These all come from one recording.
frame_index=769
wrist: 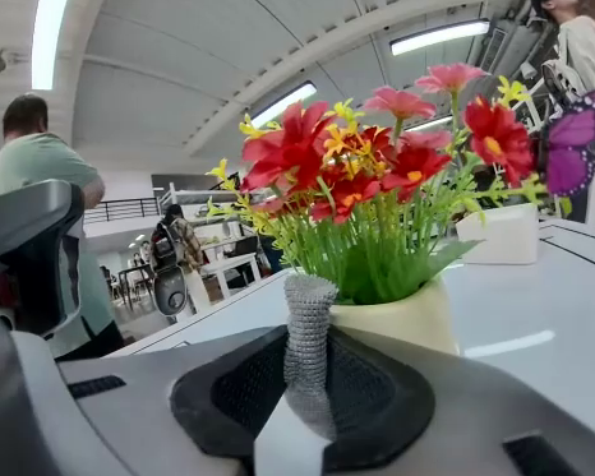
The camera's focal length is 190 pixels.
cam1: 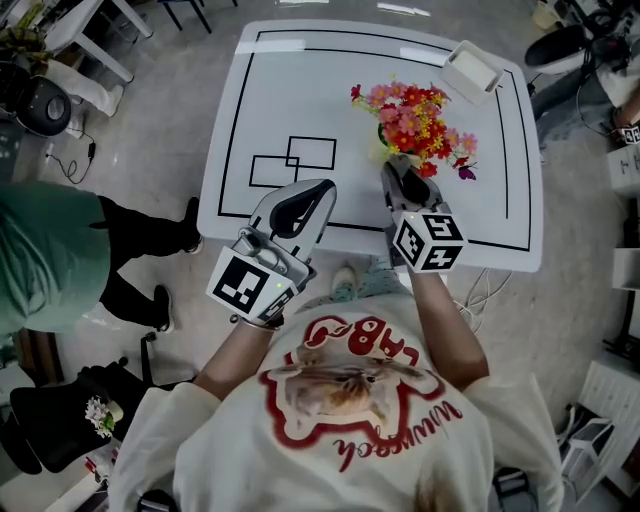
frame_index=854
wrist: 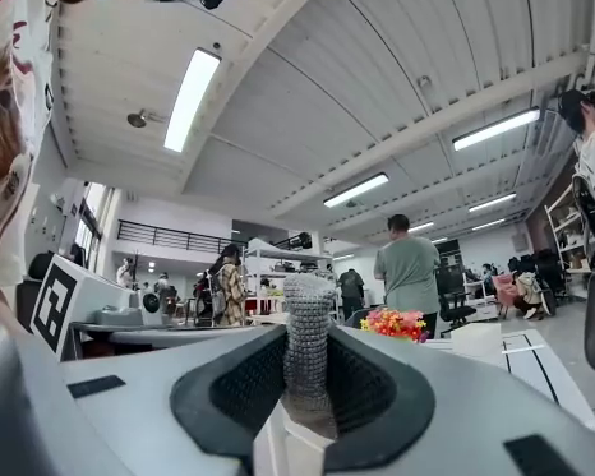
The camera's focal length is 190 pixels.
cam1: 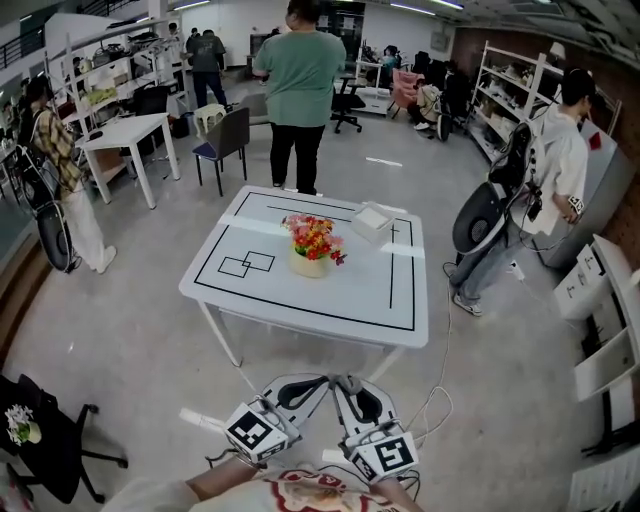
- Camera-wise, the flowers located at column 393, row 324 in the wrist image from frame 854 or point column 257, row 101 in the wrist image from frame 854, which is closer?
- the flowers located at column 393, row 324 in the wrist image from frame 854
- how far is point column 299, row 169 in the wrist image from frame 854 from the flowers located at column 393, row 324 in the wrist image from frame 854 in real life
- 2.92m
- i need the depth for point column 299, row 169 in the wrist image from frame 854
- 3.00m
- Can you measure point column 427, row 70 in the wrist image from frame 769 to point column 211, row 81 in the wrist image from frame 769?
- 3.38m
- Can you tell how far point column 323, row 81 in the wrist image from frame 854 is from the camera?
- 1.57m
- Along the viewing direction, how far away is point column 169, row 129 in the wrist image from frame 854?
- 1.57m
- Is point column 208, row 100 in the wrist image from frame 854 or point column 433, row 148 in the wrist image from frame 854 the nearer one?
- point column 208, row 100 in the wrist image from frame 854
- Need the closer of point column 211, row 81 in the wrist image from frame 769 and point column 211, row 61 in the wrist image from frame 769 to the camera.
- point column 211, row 61 in the wrist image from frame 769
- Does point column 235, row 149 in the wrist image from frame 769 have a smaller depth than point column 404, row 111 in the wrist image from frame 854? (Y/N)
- N
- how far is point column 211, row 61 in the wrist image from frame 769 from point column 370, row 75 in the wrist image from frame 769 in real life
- 2.34m
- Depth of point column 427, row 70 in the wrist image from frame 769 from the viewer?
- 2.19m
